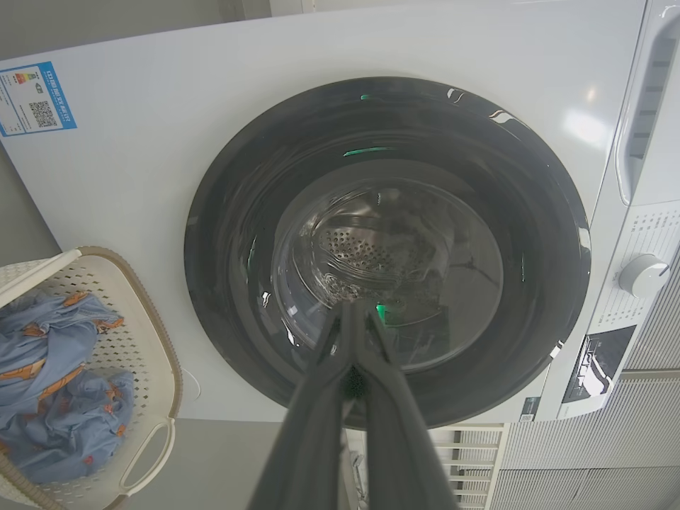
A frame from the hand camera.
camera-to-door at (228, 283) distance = 42.8cm
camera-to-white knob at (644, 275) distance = 38.1cm
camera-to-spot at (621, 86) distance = 29.9cm
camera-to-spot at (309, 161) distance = 35.2cm
